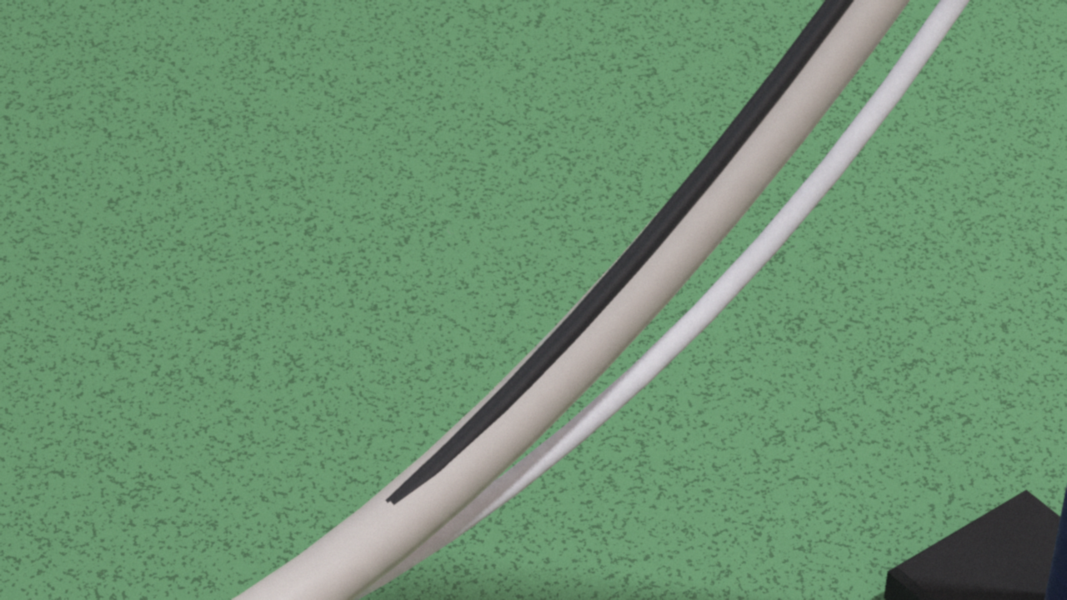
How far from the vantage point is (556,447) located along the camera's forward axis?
0.611 m

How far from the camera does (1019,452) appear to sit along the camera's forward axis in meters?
0.893

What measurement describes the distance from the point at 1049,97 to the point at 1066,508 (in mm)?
276

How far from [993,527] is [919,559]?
0.086 feet

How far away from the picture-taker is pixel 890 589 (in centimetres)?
83.9

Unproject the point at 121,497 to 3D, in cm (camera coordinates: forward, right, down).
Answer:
(87.1, -12.2, 5.9)

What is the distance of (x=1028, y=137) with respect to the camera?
3.317 feet

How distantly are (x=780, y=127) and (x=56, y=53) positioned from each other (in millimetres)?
497

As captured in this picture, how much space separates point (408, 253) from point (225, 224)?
0.203 feet

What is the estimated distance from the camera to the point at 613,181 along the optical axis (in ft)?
3.244

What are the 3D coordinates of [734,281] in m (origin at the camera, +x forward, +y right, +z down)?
(0.619, 0.042, -0.004)

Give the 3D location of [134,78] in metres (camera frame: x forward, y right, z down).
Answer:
(1.027, -0.139, -0.077)

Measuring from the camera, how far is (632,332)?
1.957 feet

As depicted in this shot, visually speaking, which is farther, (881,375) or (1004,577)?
(881,375)

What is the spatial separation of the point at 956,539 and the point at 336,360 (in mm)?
204

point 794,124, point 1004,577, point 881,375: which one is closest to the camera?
point 794,124

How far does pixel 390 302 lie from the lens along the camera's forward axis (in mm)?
940

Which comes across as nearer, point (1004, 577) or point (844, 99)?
point (1004, 577)

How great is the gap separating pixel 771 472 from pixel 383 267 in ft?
0.498

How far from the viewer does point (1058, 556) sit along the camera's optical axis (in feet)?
2.618

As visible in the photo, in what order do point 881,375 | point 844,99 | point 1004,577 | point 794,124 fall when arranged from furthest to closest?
point 844,99 → point 881,375 → point 1004,577 → point 794,124

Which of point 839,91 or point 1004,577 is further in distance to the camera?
point 1004,577

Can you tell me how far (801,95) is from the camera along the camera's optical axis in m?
0.593
